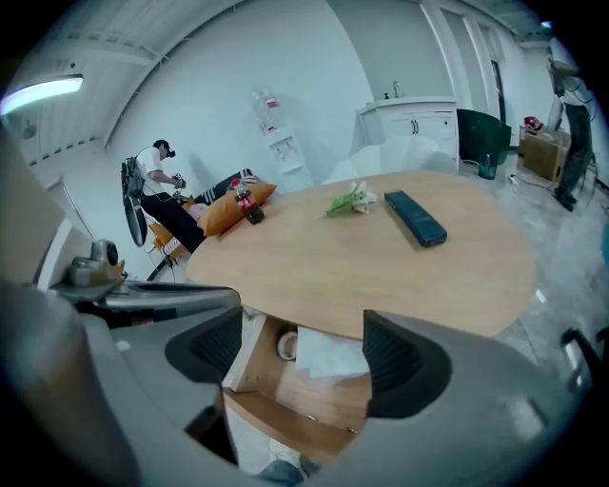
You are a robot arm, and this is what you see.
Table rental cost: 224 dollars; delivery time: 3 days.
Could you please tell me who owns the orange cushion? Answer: Sorry, I can't tell from the photo.
What depth would a depth sensor at the camera report for the cola bottle at (248, 204), in m? Answer in JSON. Answer: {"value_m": 0.434}
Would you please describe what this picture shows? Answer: A gripper's view of a white room shows a light wooden table with several items on it, an open drawer beneath it, and people standing in the background.
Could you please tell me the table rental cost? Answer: It is 224 dollars.
The spot at pixel (313, 133): how much farther than the tape roll at (286, 345), in m? Answer in JSON. Answer: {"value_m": 1.120}
What's the distance from my viewpoint to the dark blue flat case at (415, 218), in m? Answer in JSON. Answer: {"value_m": 0.197}
Of the spot at pixel (173, 172) and the spot at pixel (199, 281), which lies nearer to the camera? Answer in JSON. Answer: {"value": "spot at pixel (199, 281)"}
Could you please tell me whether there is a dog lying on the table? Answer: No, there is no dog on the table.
